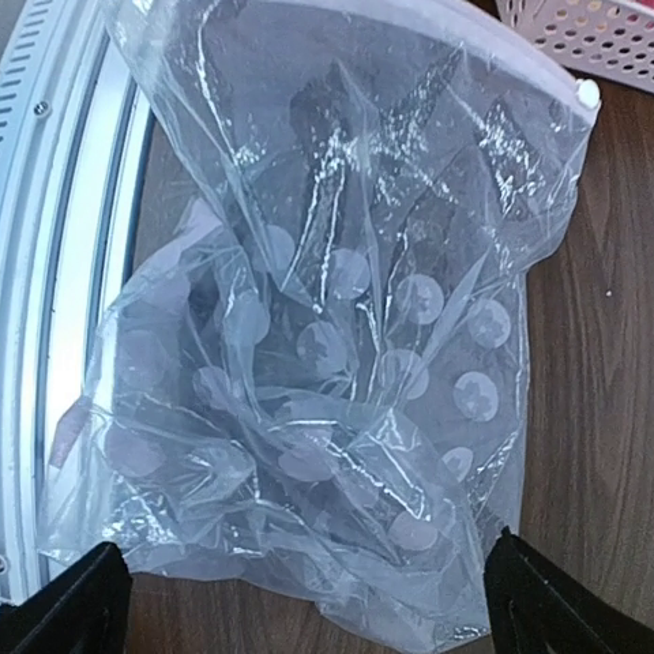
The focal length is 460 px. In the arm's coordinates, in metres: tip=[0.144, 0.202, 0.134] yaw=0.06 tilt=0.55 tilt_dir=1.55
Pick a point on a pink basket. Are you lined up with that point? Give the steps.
Pink basket: at (624, 41)
Going straight down, the gripper lands at: (293, 472)
Gap right in the image ≈ 0.211 m
Gap up in the image ≈ 0.241 m
Image right, in the arm's axes = (cos(yaw), sin(yaw)) = (cos(0.06), sin(0.06)) = (0.998, 0.060)
Image up, in the arm's axes = (-sin(yaw), cos(yaw)) = (-0.060, 0.998)
Move = gap right · image right + gap up · image up = 0.211 · (0.998, 0.060) + 0.241 · (-0.060, 0.998) = (0.196, 0.253) m
New position = tip + move = (0.144, 0.202) + (0.196, 0.253) = (0.340, 0.455) m
Length of the move = √(0.196² + 0.253²) = 0.320 m
Lined up (within 0.02 m)? 0.320 ≥ 0.02, so no
